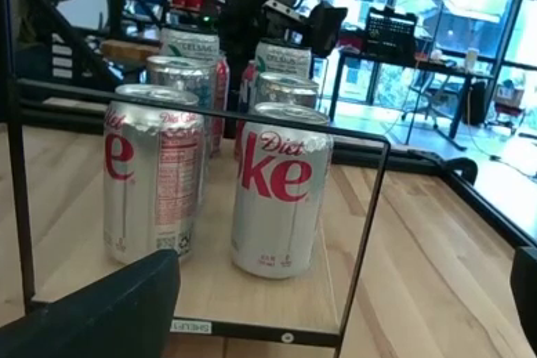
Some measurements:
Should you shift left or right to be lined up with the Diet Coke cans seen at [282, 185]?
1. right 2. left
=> 2
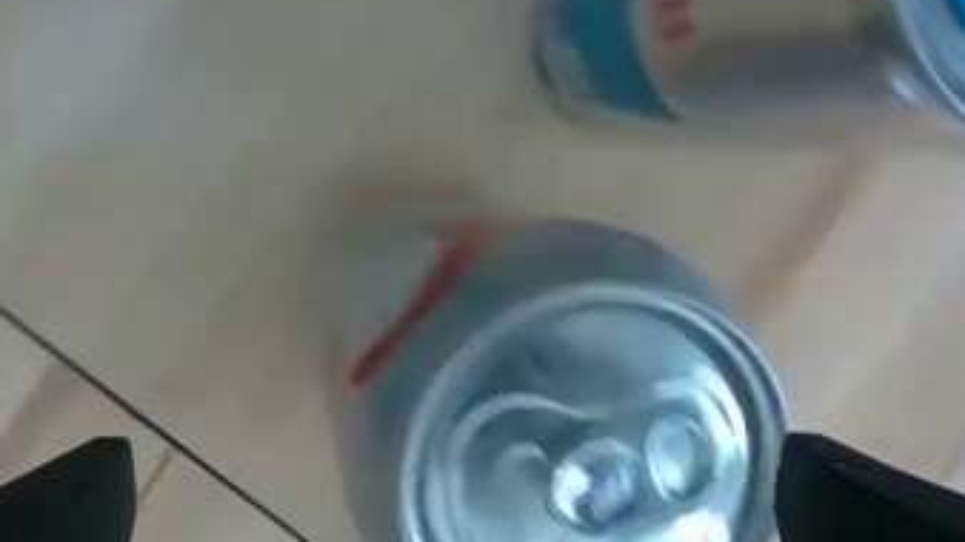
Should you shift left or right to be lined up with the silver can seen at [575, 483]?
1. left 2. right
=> 2
